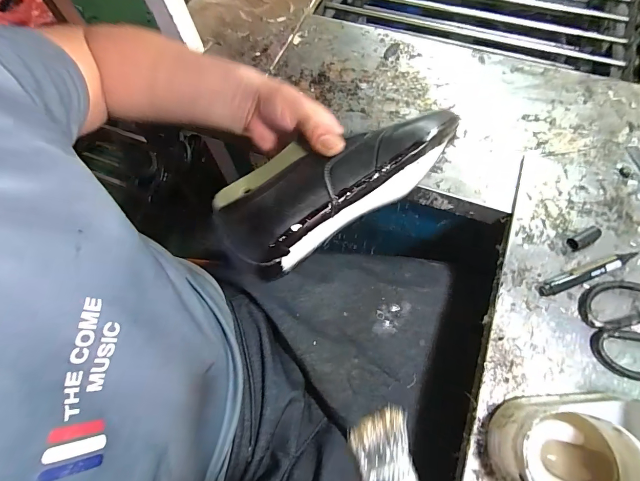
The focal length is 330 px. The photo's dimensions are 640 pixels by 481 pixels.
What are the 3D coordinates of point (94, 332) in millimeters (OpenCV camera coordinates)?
(-163, 66, 240)

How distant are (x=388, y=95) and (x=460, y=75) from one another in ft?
0.402

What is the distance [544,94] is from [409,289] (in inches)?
14.62

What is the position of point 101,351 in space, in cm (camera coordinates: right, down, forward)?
(-16.1, 8.2, 24.5)

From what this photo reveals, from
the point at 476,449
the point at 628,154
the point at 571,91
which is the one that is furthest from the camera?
the point at 571,91

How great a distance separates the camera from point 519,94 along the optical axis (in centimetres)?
52.1

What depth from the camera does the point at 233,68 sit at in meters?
0.335

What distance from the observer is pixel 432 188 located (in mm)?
466

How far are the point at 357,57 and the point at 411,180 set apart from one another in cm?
34.5

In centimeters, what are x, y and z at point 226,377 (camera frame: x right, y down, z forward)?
(-9.9, 14.5, 35.3)

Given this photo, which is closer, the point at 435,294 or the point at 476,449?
the point at 476,449

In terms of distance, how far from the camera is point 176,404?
0.295 meters

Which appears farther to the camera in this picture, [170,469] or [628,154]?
[628,154]

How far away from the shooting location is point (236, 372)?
37.6 cm

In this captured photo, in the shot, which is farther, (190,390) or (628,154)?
(628,154)

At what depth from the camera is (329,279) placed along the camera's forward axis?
500 millimetres

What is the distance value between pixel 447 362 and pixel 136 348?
407mm

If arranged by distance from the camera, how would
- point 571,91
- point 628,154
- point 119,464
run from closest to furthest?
point 119,464 < point 628,154 < point 571,91

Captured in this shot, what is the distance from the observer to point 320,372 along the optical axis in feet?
1.408

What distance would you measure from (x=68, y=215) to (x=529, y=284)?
47.1 centimetres

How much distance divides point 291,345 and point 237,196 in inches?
9.79

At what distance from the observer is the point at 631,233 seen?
0.417 m

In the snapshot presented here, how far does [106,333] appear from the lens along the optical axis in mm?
248
